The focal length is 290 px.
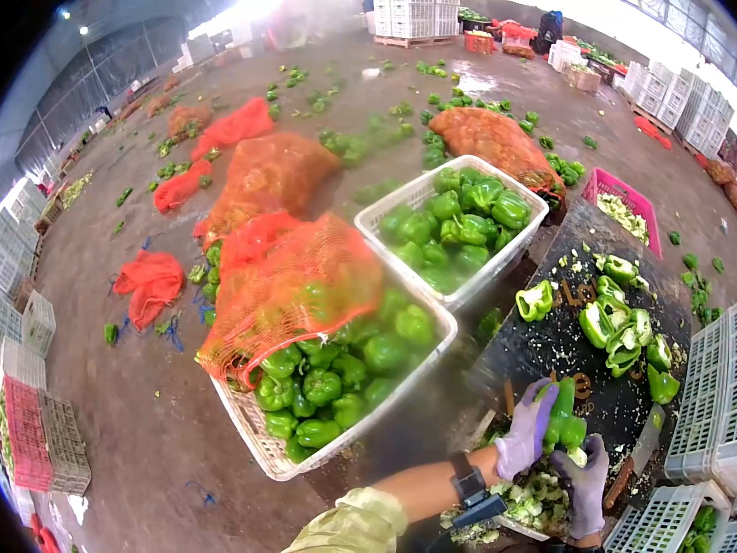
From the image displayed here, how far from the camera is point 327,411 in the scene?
64.8cm

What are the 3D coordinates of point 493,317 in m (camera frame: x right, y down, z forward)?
(0.370, 0.118, 0.784)

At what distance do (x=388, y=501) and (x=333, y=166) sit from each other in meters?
1.237

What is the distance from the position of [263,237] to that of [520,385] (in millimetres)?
770

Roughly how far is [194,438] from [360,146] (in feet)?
4.897

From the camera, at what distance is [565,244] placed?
0.649 m

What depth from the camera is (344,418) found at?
0.591 metres

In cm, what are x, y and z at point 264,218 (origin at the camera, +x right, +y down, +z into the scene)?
(-31.6, -17.8, 80.7)

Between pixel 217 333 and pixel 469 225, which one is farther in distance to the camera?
pixel 469 225

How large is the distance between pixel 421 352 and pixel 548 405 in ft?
1.105

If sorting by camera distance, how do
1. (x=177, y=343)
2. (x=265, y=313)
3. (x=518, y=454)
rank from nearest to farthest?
(x=518, y=454) < (x=265, y=313) < (x=177, y=343)

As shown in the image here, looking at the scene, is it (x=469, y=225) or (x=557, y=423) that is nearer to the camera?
(x=557, y=423)

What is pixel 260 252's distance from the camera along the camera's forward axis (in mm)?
785

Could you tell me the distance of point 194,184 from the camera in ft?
4.412

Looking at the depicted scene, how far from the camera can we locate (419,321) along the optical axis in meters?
0.603

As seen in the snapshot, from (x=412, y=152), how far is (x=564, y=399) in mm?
1408

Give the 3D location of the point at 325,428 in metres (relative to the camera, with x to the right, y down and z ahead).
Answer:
(-0.098, 0.326, 0.549)

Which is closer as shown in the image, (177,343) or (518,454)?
(518,454)

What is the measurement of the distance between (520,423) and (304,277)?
47.4 cm

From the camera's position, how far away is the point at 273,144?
105.6 centimetres

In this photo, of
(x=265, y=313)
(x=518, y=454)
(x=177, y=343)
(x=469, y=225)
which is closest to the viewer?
(x=518, y=454)

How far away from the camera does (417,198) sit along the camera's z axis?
871 millimetres

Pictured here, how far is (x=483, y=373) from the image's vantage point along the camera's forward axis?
1.604ft
